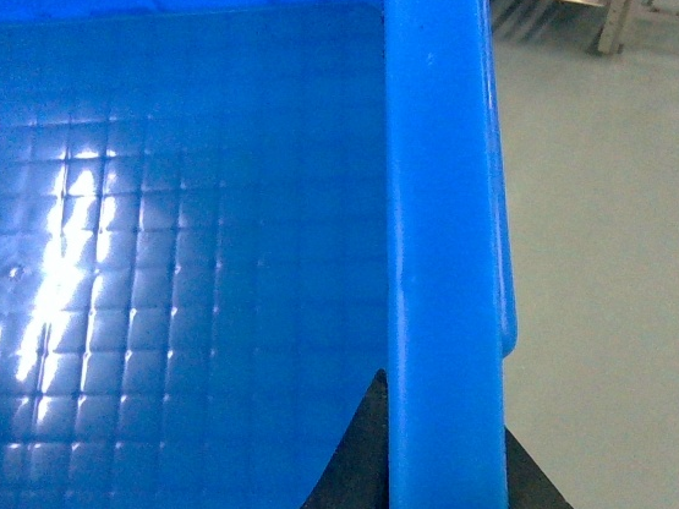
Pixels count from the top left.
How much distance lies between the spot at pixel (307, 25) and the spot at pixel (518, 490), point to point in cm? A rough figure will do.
26
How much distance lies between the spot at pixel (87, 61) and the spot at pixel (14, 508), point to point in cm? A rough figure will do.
23
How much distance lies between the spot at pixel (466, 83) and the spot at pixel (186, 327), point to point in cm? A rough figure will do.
20
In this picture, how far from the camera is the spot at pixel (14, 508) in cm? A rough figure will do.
23
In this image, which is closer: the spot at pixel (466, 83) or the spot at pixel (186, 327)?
spot at pixel (466, 83)
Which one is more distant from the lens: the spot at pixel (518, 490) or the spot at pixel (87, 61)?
spot at pixel (87, 61)
